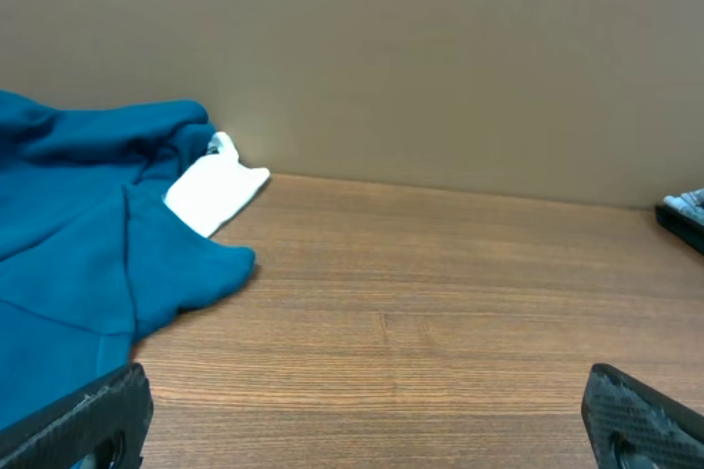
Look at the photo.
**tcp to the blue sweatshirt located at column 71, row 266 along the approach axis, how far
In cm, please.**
20.6 centimetres

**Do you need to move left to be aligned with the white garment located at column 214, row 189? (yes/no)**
yes

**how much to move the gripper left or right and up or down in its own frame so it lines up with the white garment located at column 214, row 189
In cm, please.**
17.0 centimetres left / 10.6 centimetres down

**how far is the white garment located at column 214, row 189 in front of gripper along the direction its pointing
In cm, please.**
38.5 centimetres

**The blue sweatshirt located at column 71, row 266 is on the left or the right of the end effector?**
left

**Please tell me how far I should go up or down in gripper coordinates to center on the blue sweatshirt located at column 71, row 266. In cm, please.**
9.6 centimetres down

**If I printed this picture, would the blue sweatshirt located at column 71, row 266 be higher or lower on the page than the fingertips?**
higher

